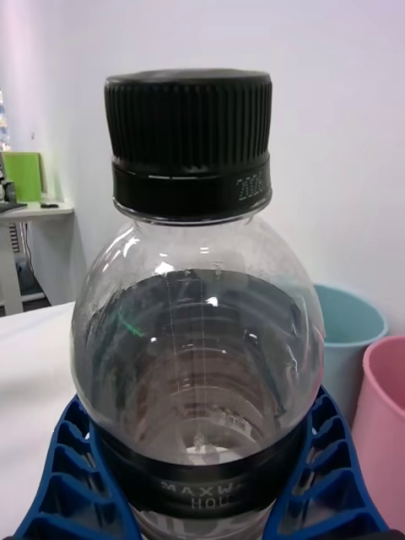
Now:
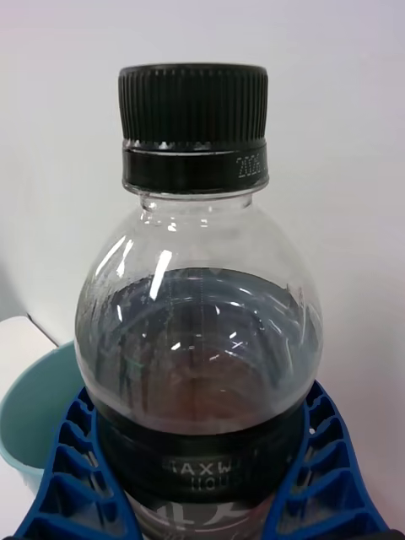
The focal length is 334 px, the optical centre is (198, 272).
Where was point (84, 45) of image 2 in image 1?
[358, 57]
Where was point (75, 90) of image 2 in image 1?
[329, 90]
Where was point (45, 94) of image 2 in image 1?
[288, 93]
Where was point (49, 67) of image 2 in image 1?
[305, 73]
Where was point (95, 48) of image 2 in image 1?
[370, 59]
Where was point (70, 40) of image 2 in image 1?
[343, 53]
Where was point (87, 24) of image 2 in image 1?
[369, 43]
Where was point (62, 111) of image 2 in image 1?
[304, 106]
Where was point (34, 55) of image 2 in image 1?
[291, 64]
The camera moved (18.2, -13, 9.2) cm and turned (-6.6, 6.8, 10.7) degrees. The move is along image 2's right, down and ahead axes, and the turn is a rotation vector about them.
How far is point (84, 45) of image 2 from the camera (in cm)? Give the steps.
Same point in image 1: (358, 57)
Lens distortion: too large to triangulate
Estimated depth ~ 27.2 cm
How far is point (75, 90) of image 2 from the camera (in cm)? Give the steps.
Same point in image 1: (329, 90)
Lens distortion: small
Without the rotation = (329, 90) rotated by (6.6, -6.8, -10.7) degrees = (253, 25)
Parallax in x = 253 - 75 = 178 px
Pixels from centre = 253 - 198 = 55 px
Depth = (focal length * move right - pixels from centre * move ahead) / parallax = (334 * 18.2 - 55 * 9.2) / 178 = (6078.8 - 506) / 178 = 5572.8 / 178 = 31.3 cm
